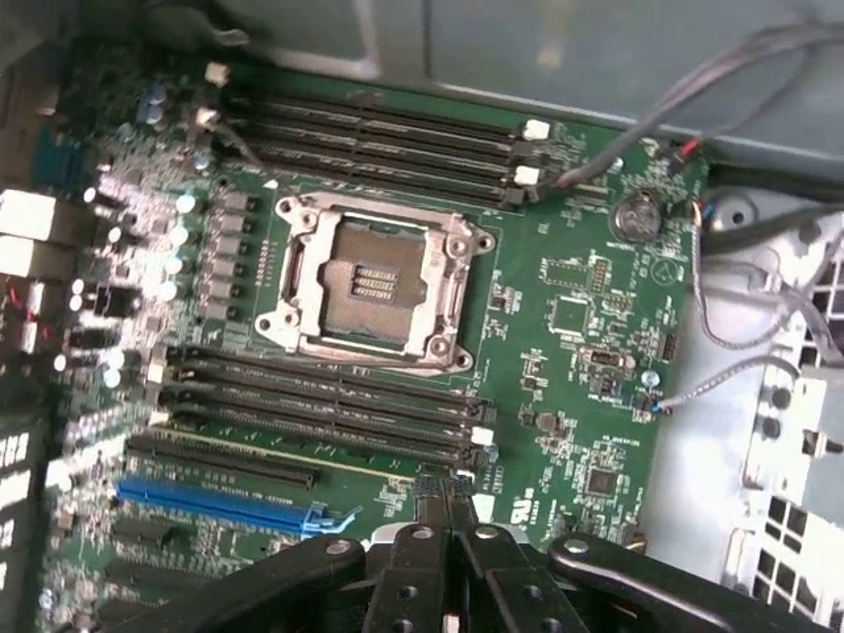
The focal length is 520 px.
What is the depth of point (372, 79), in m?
0.24
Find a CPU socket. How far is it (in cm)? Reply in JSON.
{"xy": [373, 271], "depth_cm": 24.1}
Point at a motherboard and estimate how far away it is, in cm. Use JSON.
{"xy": [326, 302], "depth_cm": 24.1}
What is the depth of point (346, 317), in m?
0.24
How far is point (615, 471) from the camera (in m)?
0.24
